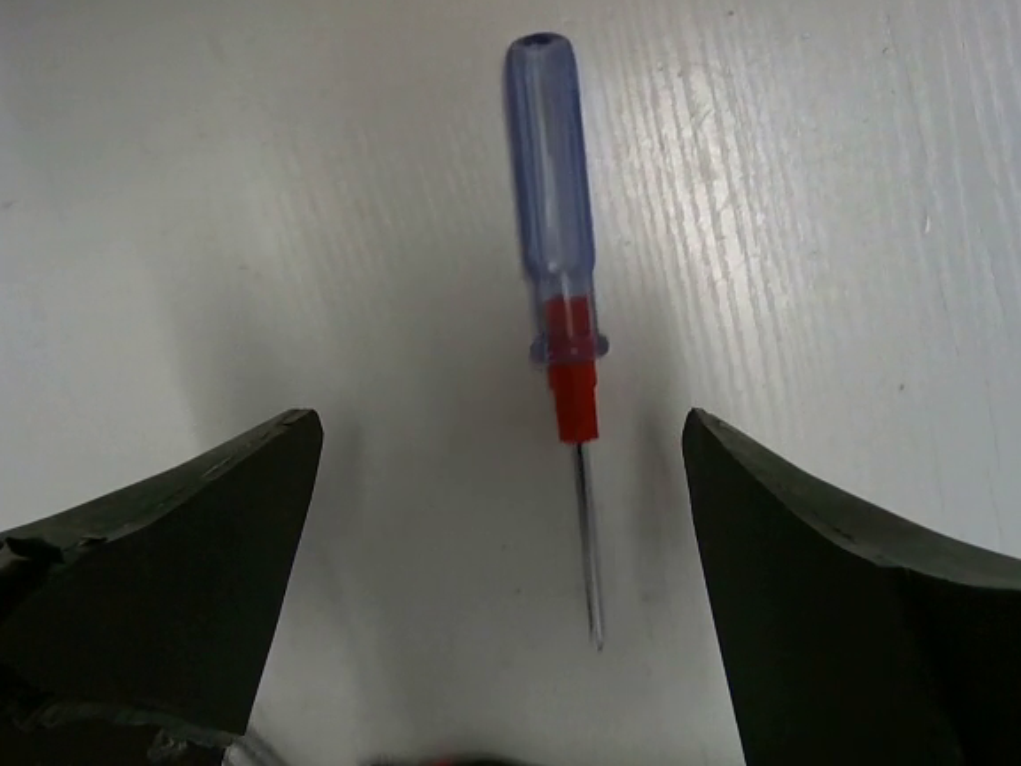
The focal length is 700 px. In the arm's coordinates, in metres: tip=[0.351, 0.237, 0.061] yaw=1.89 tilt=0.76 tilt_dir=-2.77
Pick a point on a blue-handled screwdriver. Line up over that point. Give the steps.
Blue-handled screwdriver: at (541, 78)
Going straight down, the gripper lands at: (514, 389)
Gap right in the image: about 0.007 m
Gap up in the image: about 0.080 m
Image right, in the arm's axes = (cos(yaw), sin(yaw)) = (cos(1.89), sin(1.89)) = (-0.314, 0.949)
Image up, in the arm's axes = (-sin(yaw), cos(yaw)) = (-0.949, -0.314)
Move = gap right * image right + gap up * image up = 0.007 * (-0.314, 0.949) + 0.080 * (-0.949, -0.314) = (-0.078, -0.018) m
Target = tip + move = (0.351, 0.237) + (-0.078, -0.018) = (0.273, 0.219) m
Length of the move = sqrt((-0.078)^2 + (-0.018)^2) = 0.080 m
Lined up already (within 0.02 m)? 0.080 >= 0.02, so no
